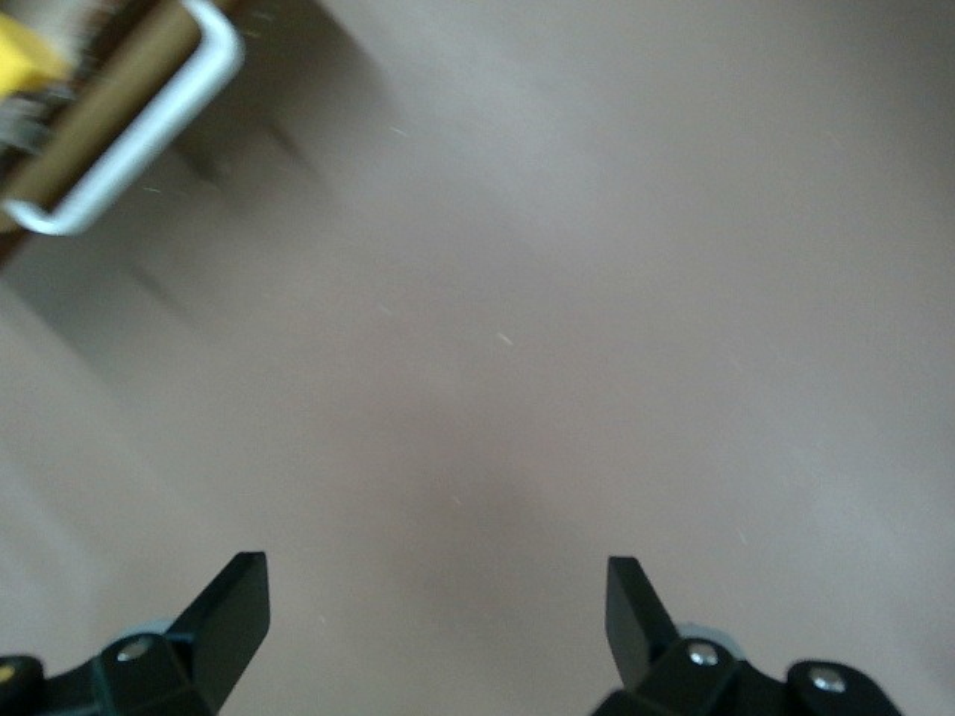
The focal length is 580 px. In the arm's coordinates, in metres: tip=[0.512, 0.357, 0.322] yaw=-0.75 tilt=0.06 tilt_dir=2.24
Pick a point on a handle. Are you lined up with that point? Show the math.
Handle: at (214, 63)
Where the gripper would land: (487, 389)
Offset right in the picture: about -0.143 m
Offset up in the picture: about 0.209 m
Picture right, in the arm's axes = (cos(yaw), sin(yaw)) = (cos(-0.75), sin(-0.75)) = (0.732, -0.682)
Picture up, in the arm's axes = (-sin(yaw), cos(yaw)) = (0.682, 0.732)
Move = offset right * picture right + offset up * picture up = -0.143 * (0.732, -0.682) + 0.209 * (0.682, 0.732) = (0.038, 0.251) m
New position = tip + move = (0.512, 0.357) + (0.038, 0.251) = (0.550, 0.608) m
Distance to move = sqrt(0.038^2 + 0.251^2) = 0.254 m
Lined up (within 0.02 m)? 0.254 >= 0.02, so no
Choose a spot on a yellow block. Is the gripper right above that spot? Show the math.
Yellow block: at (32, 66)
Where the gripper would land: (487, 389)
Offset right in the picture: about -0.240 m
Offset up in the picture: about 0.208 m
Picture right, in the arm's axes = (cos(yaw), sin(yaw)) = (cos(-0.75), sin(-0.75)) = (0.732, -0.682)
Picture up, in the arm's axes = (-sin(yaw), cos(yaw)) = (0.682, 0.732)
Move = offset right * picture right + offset up * picture up = -0.240 * (0.732, -0.682) + 0.208 * (0.682, 0.732) = (-0.034, 0.316) m
New position = tip + move = (0.512, 0.357) + (-0.034, 0.316) = (0.478, 0.673) m
Distance to move = sqrt((-0.034)^2 + 0.316^2) = 0.318 m
Lined up (within 0.02 m)? 0.318 >= 0.02, so no
